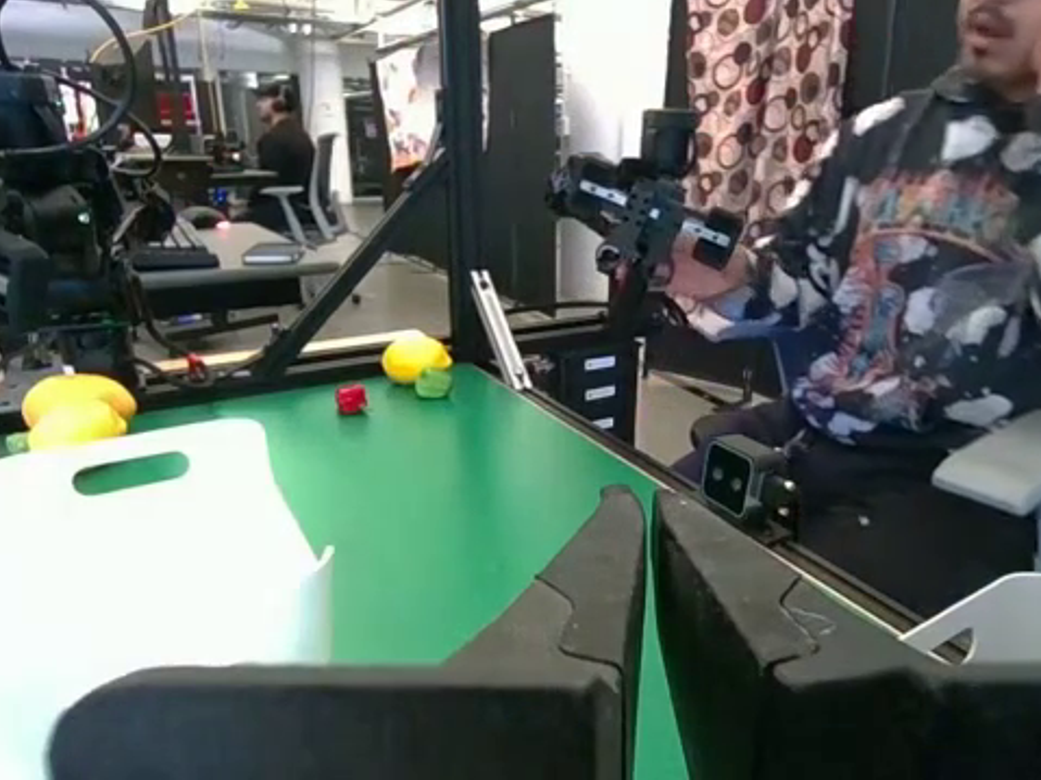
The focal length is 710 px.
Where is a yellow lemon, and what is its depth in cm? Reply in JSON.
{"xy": [416, 353], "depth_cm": 73.3}
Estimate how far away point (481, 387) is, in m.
0.742
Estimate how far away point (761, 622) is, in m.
0.065
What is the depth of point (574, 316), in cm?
98.2
